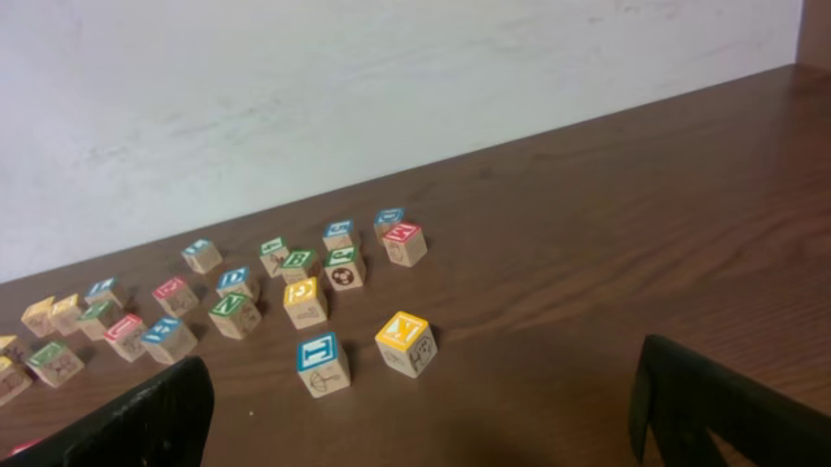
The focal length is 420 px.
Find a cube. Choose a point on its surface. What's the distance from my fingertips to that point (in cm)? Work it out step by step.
Where the fingertips would meet: at (410, 386), depth ≈ 9.5 cm
Cube: at (405, 339), depth ≈ 29.4 cm
Forward = object depth − fingertip depth = 29.4 − 9.5 = 19.9 cm
Right of the fingertips ≈ -0.4 cm
Down from the fingertips ≈ 4.0 cm
Distance = √(forward² + right² + down²) = √(19.9² + (-0.4)² + 4.0²) = 20.3 cm
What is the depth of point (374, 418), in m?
0.28
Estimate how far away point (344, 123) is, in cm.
58.1
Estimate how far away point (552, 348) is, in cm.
29.3
